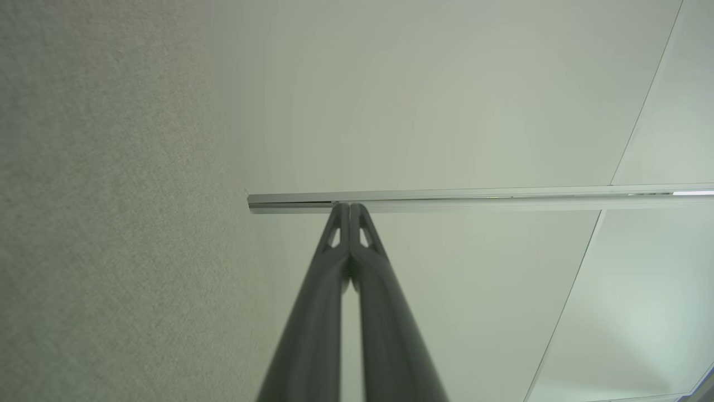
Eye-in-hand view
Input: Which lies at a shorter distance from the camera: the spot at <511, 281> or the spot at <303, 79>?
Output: the spot at <303, 79>
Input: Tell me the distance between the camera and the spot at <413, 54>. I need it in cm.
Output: 61.4 centimeters
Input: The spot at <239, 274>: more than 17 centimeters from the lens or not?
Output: yes
